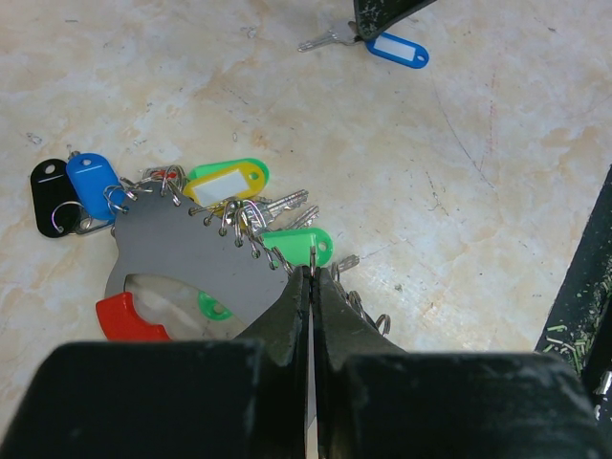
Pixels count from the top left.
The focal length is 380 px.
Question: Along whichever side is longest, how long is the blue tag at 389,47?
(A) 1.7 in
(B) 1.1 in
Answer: (A)

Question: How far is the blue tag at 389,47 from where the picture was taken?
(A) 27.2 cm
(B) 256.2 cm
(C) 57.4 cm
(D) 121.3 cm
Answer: (A)

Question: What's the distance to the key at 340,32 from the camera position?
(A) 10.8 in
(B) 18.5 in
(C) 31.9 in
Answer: (A)

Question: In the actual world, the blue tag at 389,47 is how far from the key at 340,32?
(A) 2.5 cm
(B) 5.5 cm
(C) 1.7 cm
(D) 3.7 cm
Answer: (D)

